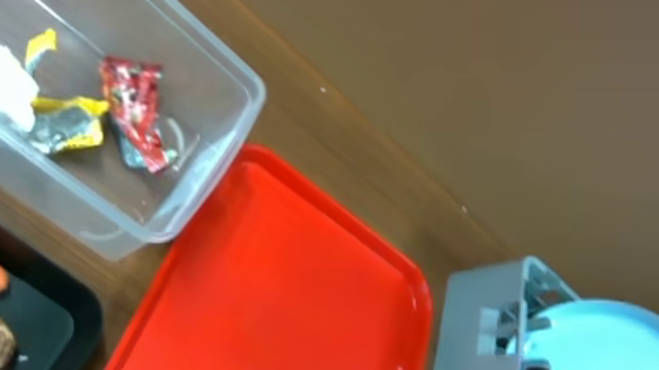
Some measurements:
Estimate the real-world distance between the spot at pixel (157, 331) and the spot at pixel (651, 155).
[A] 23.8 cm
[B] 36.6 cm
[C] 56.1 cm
[C] 56.1 cm
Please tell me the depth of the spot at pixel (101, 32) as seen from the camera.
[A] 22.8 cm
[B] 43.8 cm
[B] 43.8 cm
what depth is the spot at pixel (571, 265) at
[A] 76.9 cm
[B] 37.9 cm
[A] 76.9 cm
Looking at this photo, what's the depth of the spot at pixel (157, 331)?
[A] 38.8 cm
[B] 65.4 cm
[A] 38.8 cm
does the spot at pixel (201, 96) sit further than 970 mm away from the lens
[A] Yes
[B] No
[B] No
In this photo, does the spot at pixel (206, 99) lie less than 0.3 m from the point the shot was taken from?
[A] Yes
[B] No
[B] No
